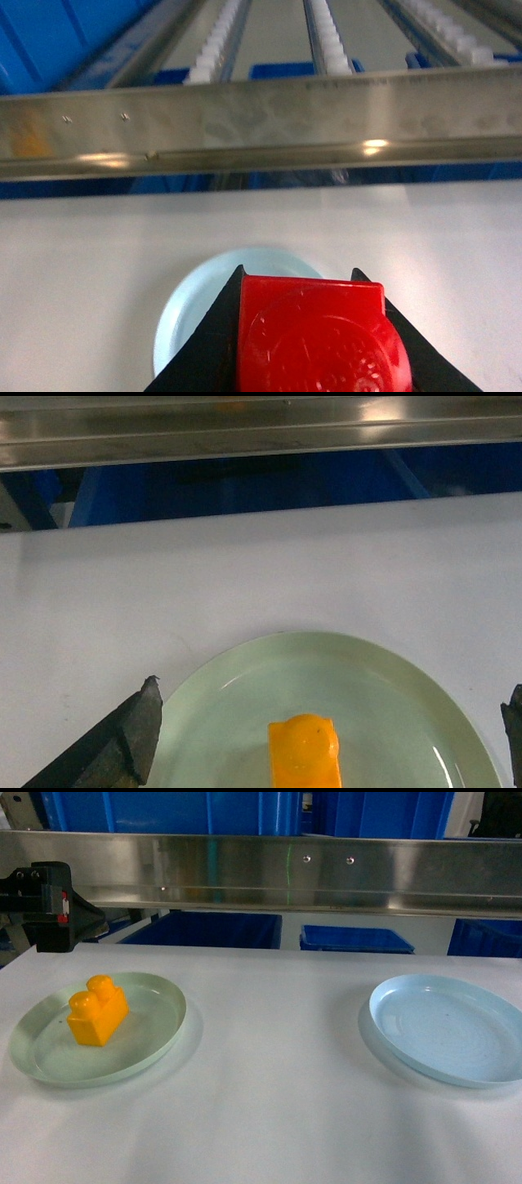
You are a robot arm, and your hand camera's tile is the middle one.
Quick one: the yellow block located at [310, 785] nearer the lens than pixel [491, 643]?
yes
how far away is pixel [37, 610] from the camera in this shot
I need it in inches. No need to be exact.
About 11 inches.
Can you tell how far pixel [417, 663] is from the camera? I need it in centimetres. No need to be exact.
Maybe 26 centimetres.
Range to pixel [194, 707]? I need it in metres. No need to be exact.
It's roughly 0.23 metres from the lens.
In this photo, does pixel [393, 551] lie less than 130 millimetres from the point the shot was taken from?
no
